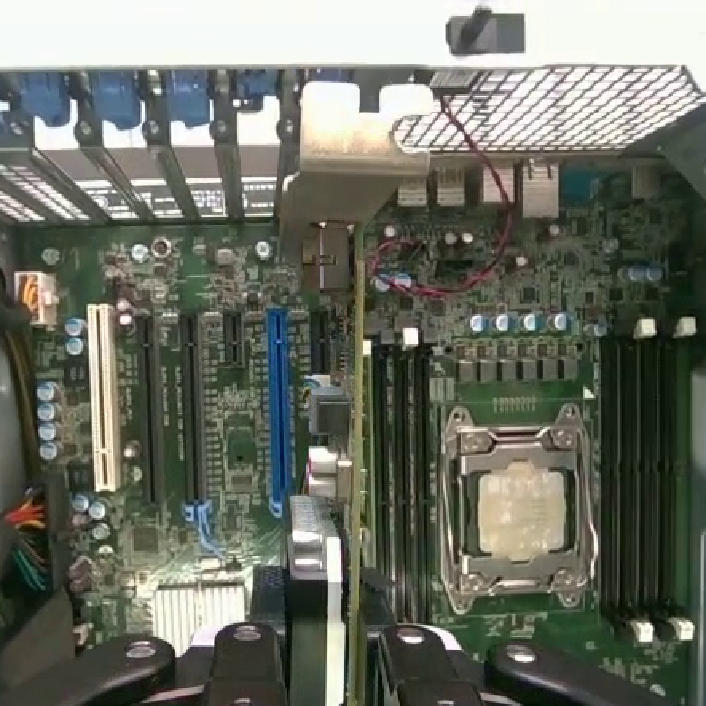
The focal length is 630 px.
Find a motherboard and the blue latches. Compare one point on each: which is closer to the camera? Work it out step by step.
Motherboard: at (227, 429), depth ≈ 30.4 cm
Blue latches: at (43, 99), depth ≈ 17.6 cm
Compare the depths: 17.6 < 30.4
Closer: blue latches
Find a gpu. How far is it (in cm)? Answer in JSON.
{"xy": [314, 572], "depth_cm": 12.9}
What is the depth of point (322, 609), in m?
0.128
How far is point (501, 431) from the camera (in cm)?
30.6
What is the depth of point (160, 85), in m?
0.185
